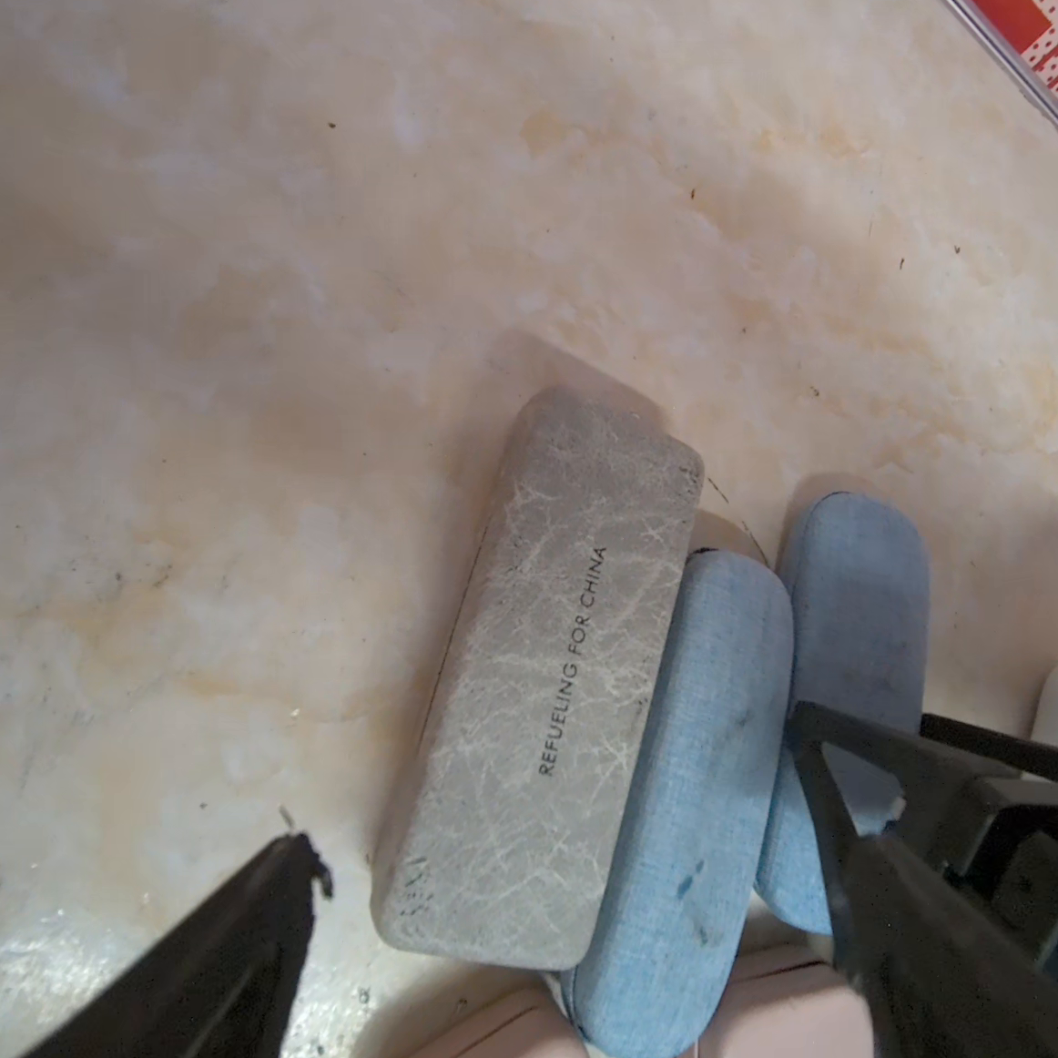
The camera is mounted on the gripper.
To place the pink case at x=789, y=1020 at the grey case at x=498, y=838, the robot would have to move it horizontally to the left in the image.
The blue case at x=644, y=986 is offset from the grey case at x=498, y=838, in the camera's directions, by 4 centimeters to the right, 5 centimeters down and 2 centimeters forward.
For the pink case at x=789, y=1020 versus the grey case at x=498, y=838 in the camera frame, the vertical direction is down.
